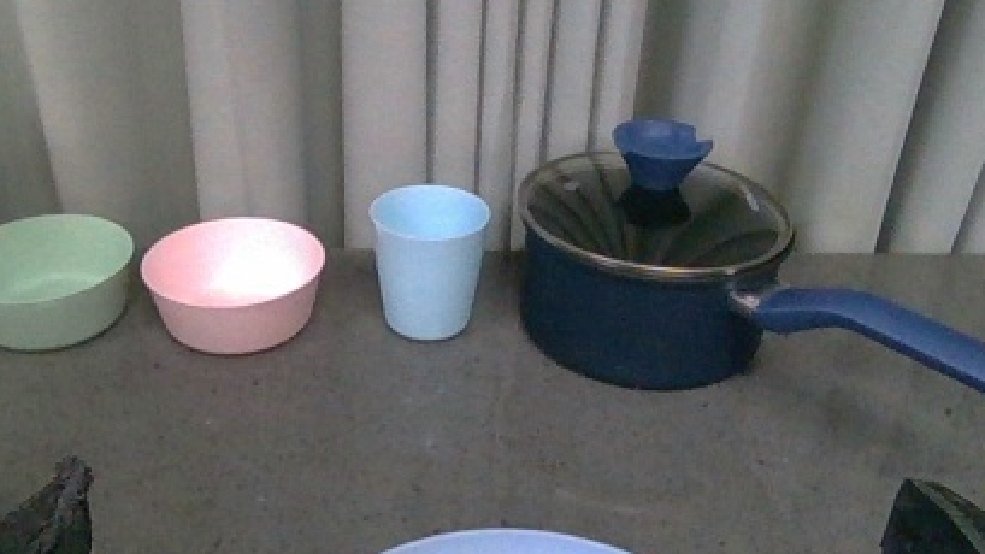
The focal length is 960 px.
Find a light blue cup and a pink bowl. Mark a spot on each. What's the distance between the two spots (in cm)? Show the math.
Light blue cup: at (432, 268), depth ≈ 58.3 cm
Pink bowl: at (234, 280), depth ≈ 65.7 cm
Difference across the image ≈ 13.3 cm
Depth difference = 65.7 - 58.3 = 7.4 cm
Straight-line distance = √(difference across the image² + depth difference²) = √(13.3² + 7.4²) = 15.2 cm
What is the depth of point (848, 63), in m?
0.664
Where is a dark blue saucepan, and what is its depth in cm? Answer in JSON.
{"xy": [656, 249], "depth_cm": 54.7}
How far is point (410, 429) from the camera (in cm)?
54.3
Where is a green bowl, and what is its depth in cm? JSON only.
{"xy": [8, 273], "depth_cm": 64.8}
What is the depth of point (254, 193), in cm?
70.2
